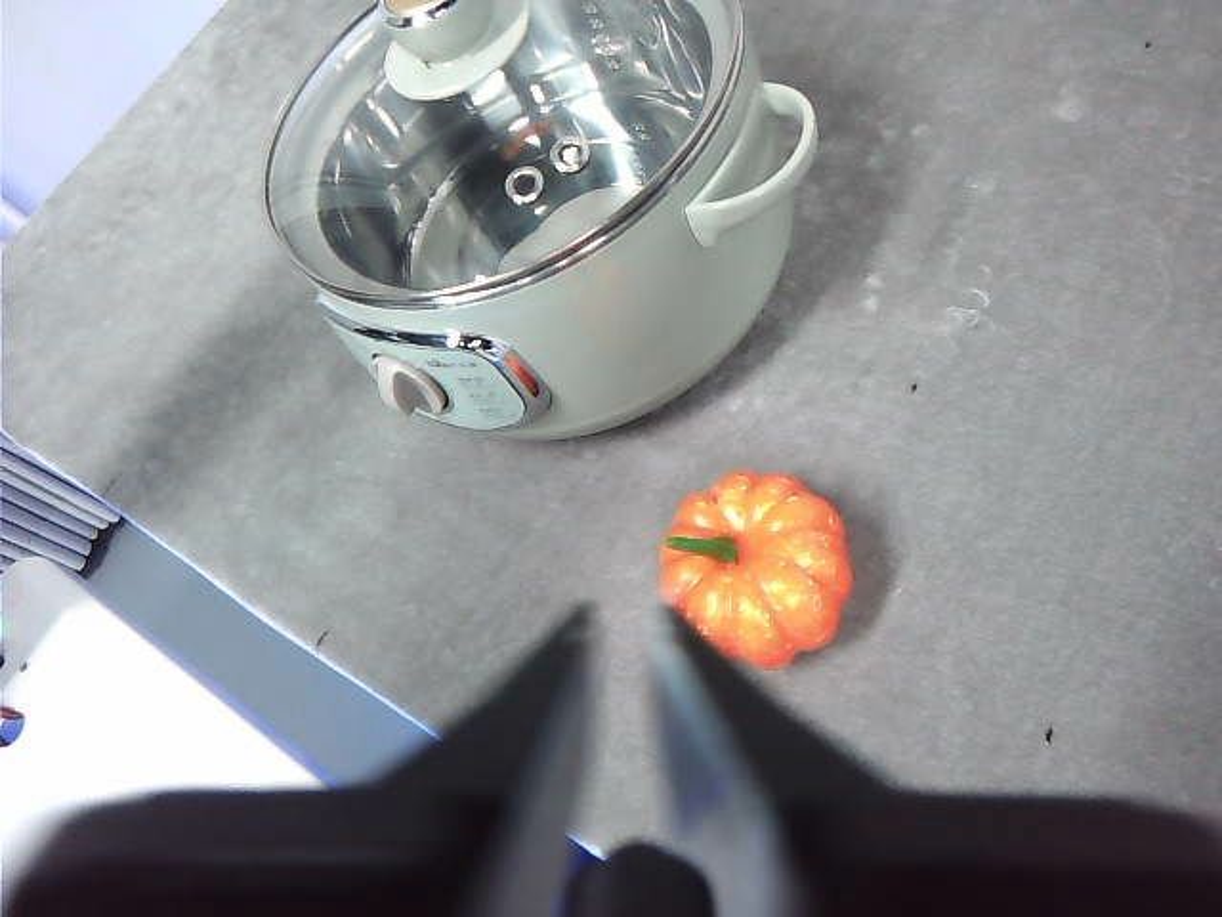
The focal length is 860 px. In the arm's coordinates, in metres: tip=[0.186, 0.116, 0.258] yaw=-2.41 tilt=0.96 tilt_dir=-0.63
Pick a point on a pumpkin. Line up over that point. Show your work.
Pumpkin: pixel (758, 566)
Going straight down, the gripper lands at: (798, 848)
Offset right in the picture: about 0.000 m
Offset up in the picture: about 0.094 m
Picture right, in the arm's axes = (cos(yaw), sin(yaw)) = (cos(-2.41), sin(-2.41)) = (-0.744, -0.668)
Picture up, in the arm's axes = (-sin(yaw), cos(yaw)) = (0.668, -0.744)
Move = offset right * picture right + offset up * picture up = 0.000 * (-0.744, -0.668) + 0.094 * (0.668, -0.744) = (0.063, -0.070) m
Goal = tip + move = (0.186, 0.116) + (0.063, -0.070) = (0.249, 0.046) m
Length of the move = sqrt(0.063^2 + (-0.070)^2) = 0.094 m
Already lined up (within 0.02 m)? 0.094 >= 0.02, so no
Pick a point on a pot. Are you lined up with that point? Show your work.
Pot: pixel (611, 344)
Going straight down, the gripper lands at: (798, 848)
Offset right in the picture: about -0.054 m
Offset up in the picture: about 0.194 m
Picture right, in the arm's axes = (cos(yaw), sin(yaw)) = (cos(-2.41), sin(-2.41)) = (-0.744, -0.668)
Picture up, in the arm's axes = (-sin(yaw), cos(yaw)) = (0.668, -0.744)
Move = offset right * picture right + offset up * picture up = -0.054 * (-0.744, -0.668) + 0.194 * (0.668, -0.744) = (0.170, -0.108) m
Goal = tip + move = (0.186, 0.116) + (0.170, -0.108) = (0.356, 0.008) m
Length of the move = sqrt(0.170^2 + (-0.108)^2) = 0.201 m
Lined up (within 0.02 m)? 0.201 >= 0.02, so no
